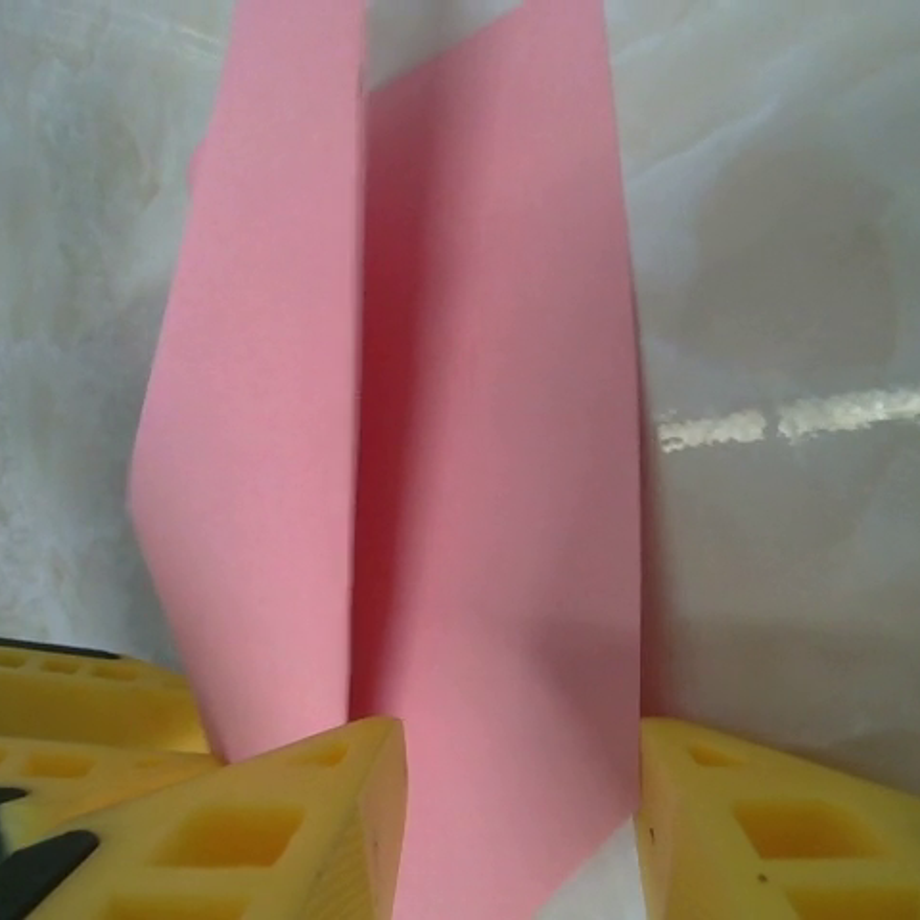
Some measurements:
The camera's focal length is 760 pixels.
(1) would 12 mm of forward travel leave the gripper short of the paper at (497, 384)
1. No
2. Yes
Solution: 2.
